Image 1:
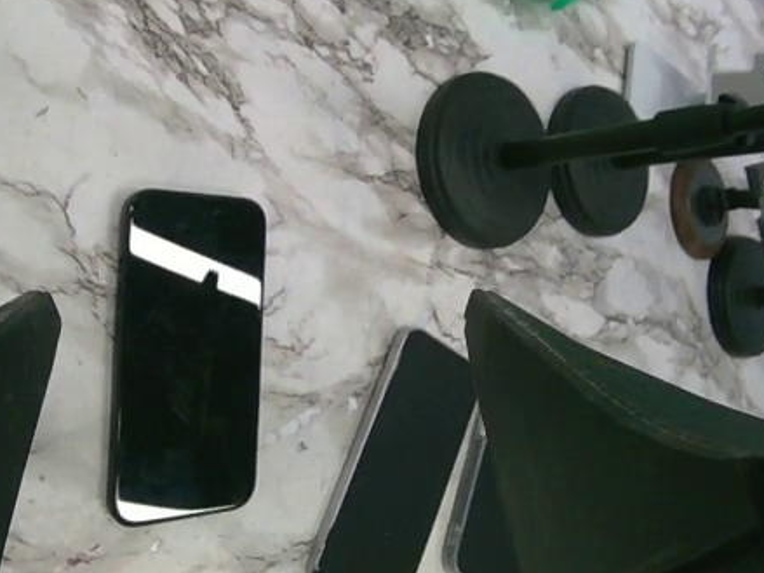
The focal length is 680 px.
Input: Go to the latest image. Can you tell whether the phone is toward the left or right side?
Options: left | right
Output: left
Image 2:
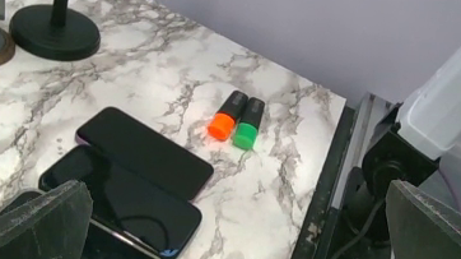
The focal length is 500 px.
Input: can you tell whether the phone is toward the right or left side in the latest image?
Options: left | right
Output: left
